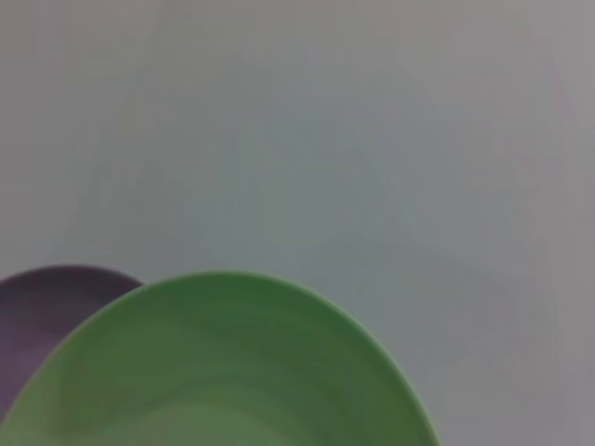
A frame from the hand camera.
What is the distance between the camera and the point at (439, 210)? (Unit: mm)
560 millimetres
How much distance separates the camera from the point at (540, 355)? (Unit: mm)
510 millimetres
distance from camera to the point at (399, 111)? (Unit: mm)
587 millimetres
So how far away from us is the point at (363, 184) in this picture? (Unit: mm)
574 millimetres
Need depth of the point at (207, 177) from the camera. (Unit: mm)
592 millimetres
